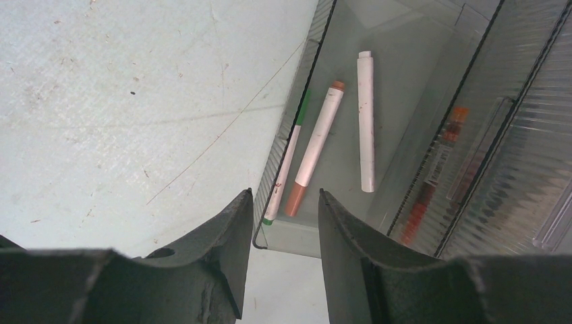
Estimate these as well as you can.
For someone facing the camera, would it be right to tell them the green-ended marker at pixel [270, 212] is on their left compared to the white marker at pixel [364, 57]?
no

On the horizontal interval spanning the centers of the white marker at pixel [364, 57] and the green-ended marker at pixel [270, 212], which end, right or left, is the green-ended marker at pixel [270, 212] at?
left

